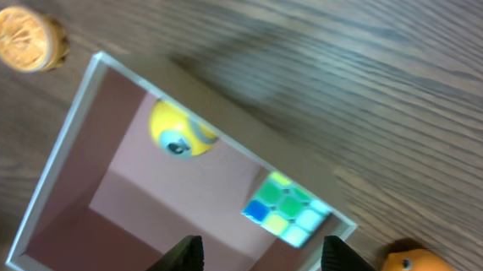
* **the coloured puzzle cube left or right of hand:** right
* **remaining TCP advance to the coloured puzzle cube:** 10 cm
